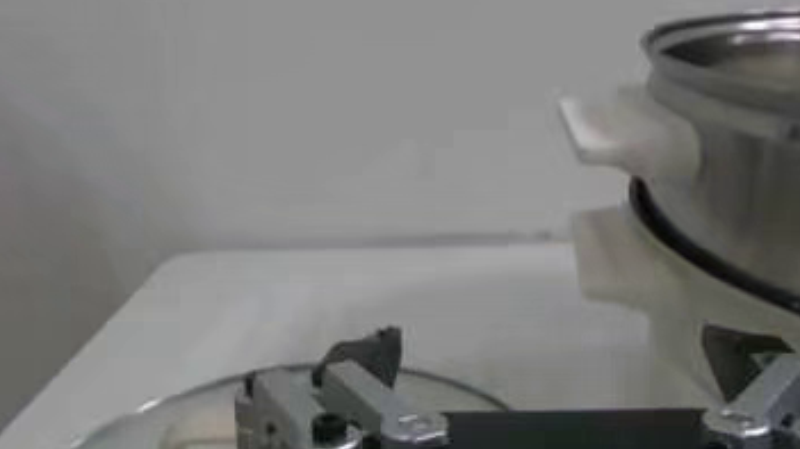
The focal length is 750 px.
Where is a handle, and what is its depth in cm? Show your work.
Pixel: (632, 135)
Edges: (568, 133), (696, 133)
Size in the image = 696 - 568 = 128 px
Actual size ~ 4.9 cm
Depth = focal length * actual size / size in the image = 750 * 4.9 / 128 = 28.7 cm
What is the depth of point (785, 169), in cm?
23.7
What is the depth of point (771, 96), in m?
0.24
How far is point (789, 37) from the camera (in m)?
0.42
